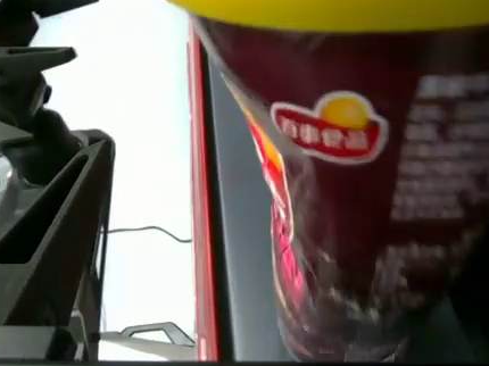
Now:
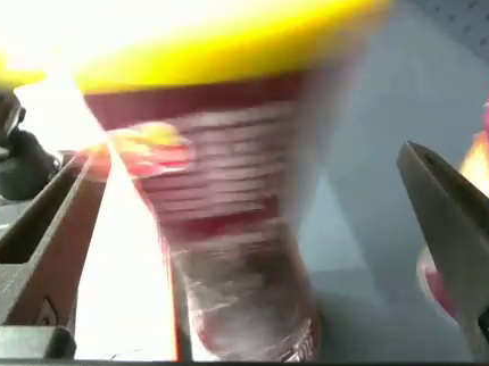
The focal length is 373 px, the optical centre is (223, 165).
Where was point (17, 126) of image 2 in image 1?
[42, 107]
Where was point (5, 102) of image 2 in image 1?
[30, 85]
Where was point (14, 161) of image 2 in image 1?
[37, 146]
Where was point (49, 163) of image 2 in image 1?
[73, 147]
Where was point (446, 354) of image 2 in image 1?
out of view
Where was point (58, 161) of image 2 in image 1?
[83, 145]
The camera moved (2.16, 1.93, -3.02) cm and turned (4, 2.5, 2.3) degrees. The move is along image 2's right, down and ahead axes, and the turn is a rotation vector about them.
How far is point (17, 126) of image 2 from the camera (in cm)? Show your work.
Same point in image 1: (42, 107)
Lens distortion: small
Without the rotation = (42, 107) rotated by (-4, -2.5, -2.3) degrees = (21, 140)
Disparity in y = 140 − 126 = 14 px
Pixels from centre = 140 − 165 = -25 px
Depth = (focal length × move down − pixels from centre × move ahead) / disparity = (373 × 1.93 − (-25) × (-3.02)) / 14 = (719.89 − 75.5) / 14 = 644.39 / 14 = 46.0 cm
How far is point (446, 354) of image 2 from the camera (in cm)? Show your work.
Same point in image 1: out of view, so can't triangulate
Depth by eye ≈ 19.3 cm
